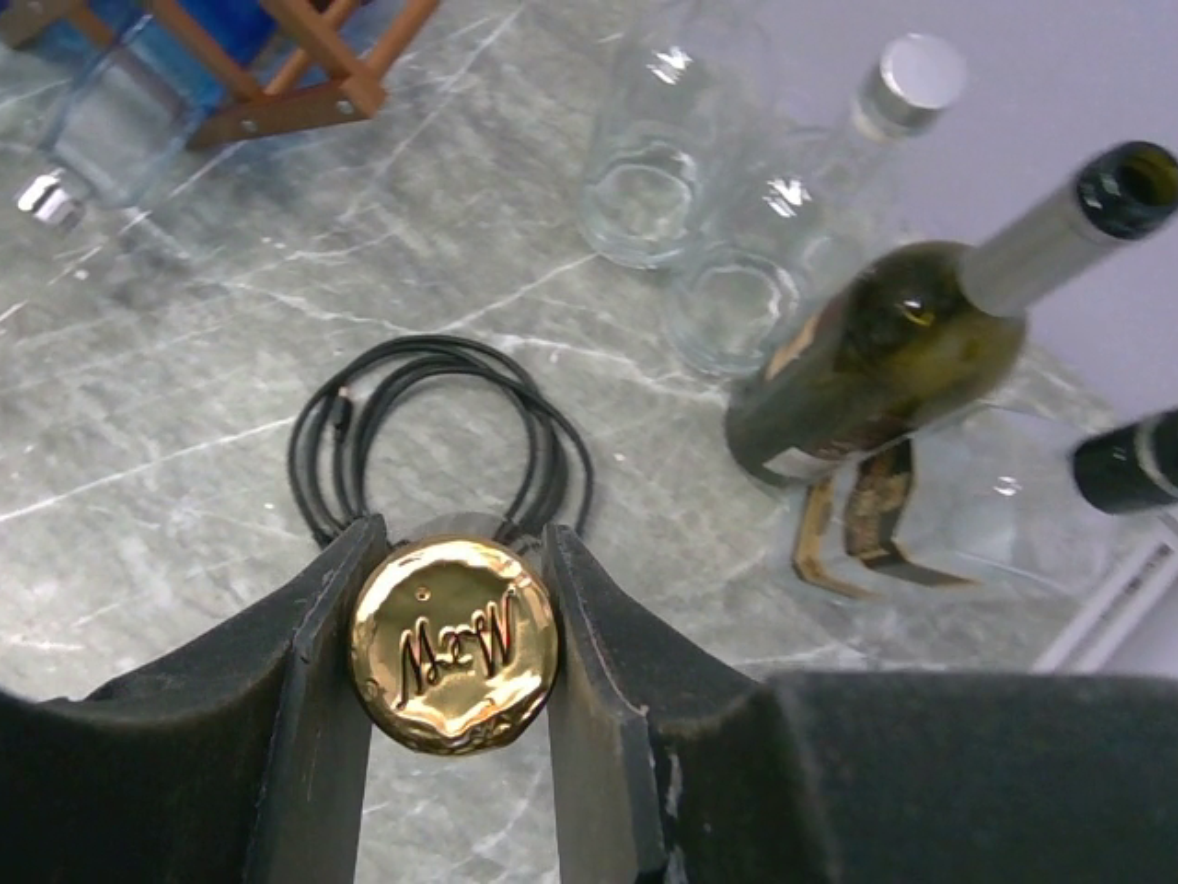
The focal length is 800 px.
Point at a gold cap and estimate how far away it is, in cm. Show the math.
Location: (455, 617)
Edges: (454, 538), (454, 754)
Apparent span = 754 − 538 = 216 px
Physical span ≈ 2.7 cm
Depth = focal length × physical span ÷ apparent span = 800 × 2.7 ÷ 216 = 10.0 cm
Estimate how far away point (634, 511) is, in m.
0.498
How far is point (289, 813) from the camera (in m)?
0.081
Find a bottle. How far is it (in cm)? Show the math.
Location: (906, 348)
Edges: (918, 244), (998, 382)
Apparent span = √((998 − 918)² + (382 − 244)²) = 160 px
Physical span ≈ 6.6 cm
Depth = focal length × physical span ÷ apparent span = 800 × 6.6 ÷ 160 = 33.0 cm
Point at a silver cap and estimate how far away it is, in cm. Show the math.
Location: (917, 78)
Edges: (882, 53), (941, 113)
Apparent span = √((941 − 882)² + (113 − 53)²) = 84 px
Physical span ≈ 3.2 cm
Depth = focal length × physical span ÷ apparent span = 800 × 3.2 ÷ 84 = 30.5 cm
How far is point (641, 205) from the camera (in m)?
0.541
